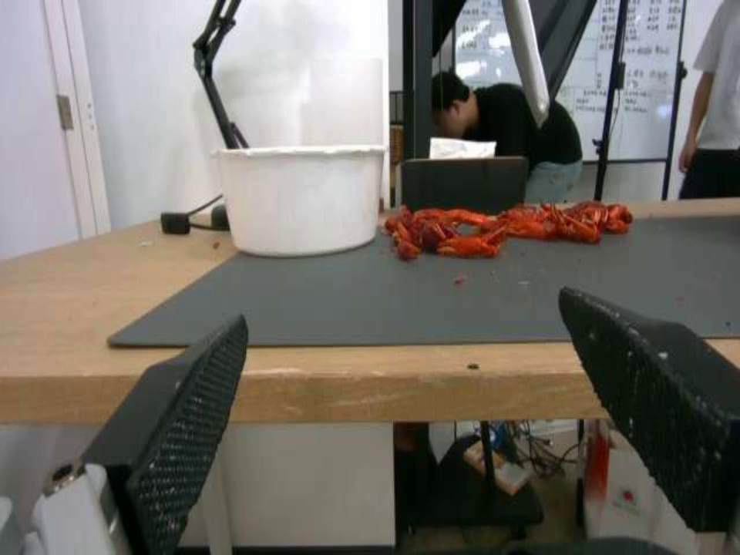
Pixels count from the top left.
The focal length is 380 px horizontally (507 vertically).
* **depth at the point at (136, 57):** 81.1 cm
* **camera depth of the point at (603, 435):** 97.8 cm
* **the point at (485, 58)–the point at (603, 435) distance:** 194.6 cm
